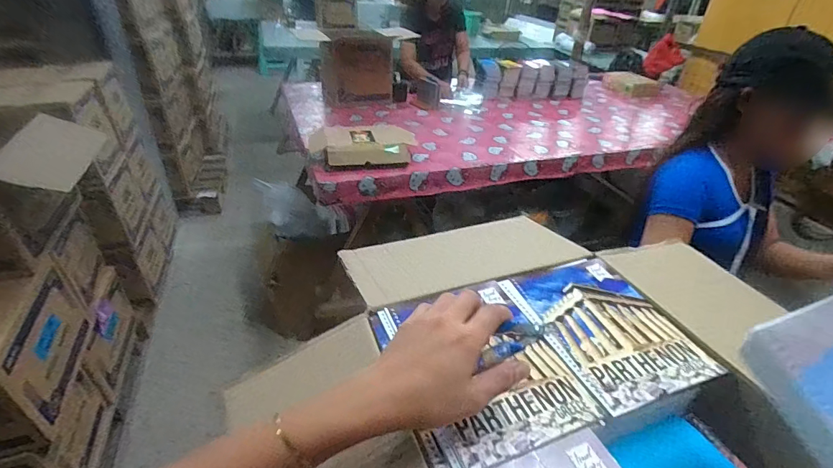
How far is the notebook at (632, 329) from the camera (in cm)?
48.6
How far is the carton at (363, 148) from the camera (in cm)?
156.1
